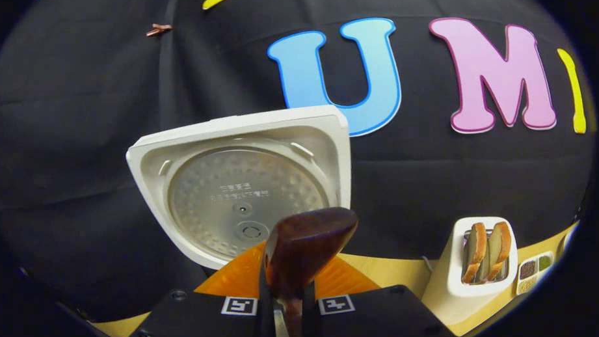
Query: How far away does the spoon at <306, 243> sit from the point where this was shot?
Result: Around 6.9 cm
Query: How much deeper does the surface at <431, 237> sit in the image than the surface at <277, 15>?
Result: Around 5.8 cm
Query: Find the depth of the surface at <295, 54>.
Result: Around 41.8 cm
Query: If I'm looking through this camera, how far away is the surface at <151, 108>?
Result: Around 56.9 cm
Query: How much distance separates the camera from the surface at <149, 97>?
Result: Around 55.4 cm
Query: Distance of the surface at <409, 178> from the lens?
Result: Around 43.1 cm
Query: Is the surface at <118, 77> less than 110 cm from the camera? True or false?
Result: True
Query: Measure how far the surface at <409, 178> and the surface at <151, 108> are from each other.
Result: Around 82.2 cm
